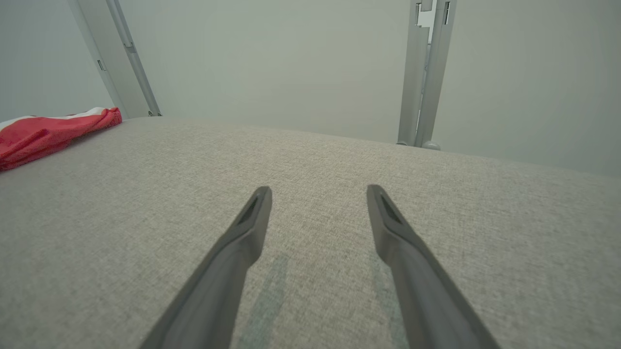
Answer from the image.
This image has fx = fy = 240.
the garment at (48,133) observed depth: 29.5 centimetres
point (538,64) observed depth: 37.3 centimetres
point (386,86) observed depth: 50.6 centimetres
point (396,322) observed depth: 9.1 centimetres
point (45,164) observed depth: 27.2 centimetres
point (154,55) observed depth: 84.5 centimetres
